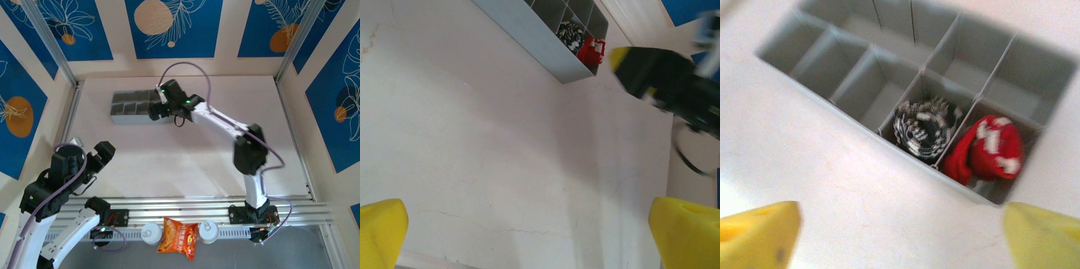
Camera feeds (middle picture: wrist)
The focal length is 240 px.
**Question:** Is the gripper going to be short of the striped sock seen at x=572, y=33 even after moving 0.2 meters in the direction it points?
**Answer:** Yes.

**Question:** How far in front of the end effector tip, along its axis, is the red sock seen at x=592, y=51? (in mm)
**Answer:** 403 millimeters.

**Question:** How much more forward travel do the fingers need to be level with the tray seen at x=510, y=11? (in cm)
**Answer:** 35.9 centimeters.

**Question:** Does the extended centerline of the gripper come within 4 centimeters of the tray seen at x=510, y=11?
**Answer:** No.

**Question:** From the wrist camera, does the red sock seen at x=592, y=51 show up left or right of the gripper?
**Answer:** Right.

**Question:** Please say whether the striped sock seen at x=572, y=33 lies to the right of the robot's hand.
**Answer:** Yes.

